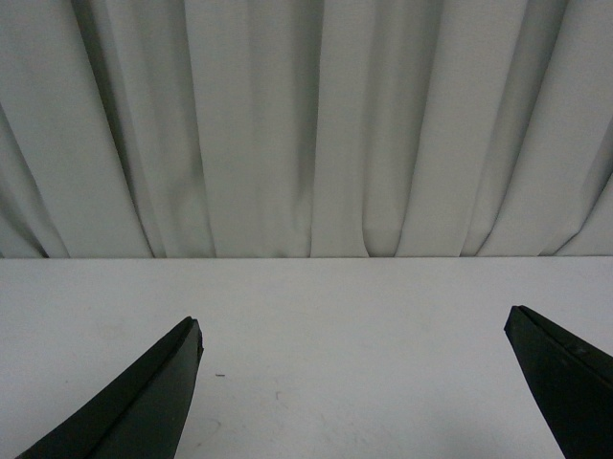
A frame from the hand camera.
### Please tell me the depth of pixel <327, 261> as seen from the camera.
The camera is 591 mm from pixel <327, 261>.

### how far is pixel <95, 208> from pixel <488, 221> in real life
~567 mm

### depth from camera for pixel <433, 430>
353 mm, roughly.

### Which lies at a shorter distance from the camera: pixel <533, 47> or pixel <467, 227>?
pixel <533, 47>

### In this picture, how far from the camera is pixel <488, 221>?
The depth is 554 mm.

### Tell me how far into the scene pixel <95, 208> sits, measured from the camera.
Approximately 538 mm.

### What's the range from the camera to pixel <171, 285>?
540 mm, roughly.

